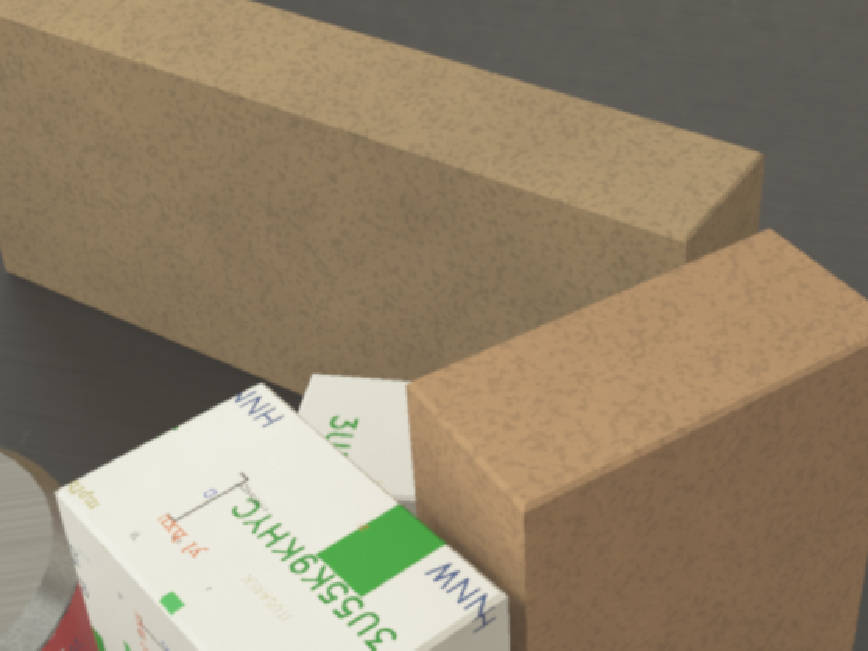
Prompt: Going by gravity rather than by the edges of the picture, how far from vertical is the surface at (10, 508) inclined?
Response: 90 degrees.

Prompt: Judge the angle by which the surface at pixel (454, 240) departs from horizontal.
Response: 90 degrees.

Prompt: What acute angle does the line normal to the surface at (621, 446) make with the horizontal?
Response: 89 degrees.

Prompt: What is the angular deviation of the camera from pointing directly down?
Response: 51 degrees.

